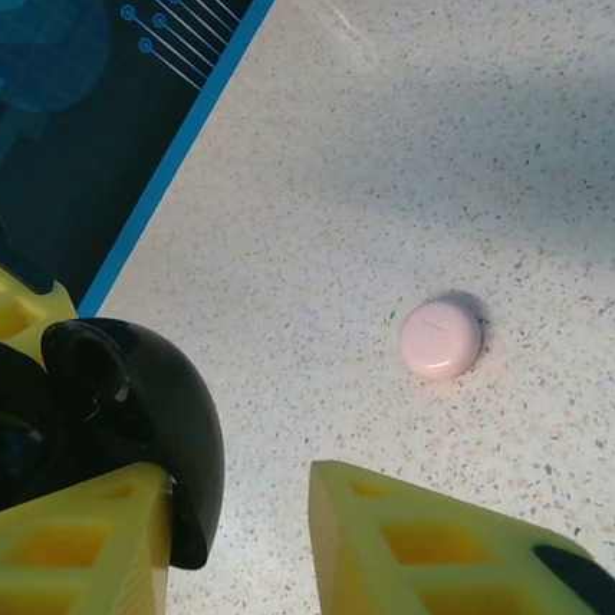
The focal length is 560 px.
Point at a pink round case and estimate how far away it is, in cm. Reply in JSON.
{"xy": [440, 338], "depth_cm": 33.0}
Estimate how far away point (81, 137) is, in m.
0.707
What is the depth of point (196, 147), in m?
0.694
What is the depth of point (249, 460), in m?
0.421
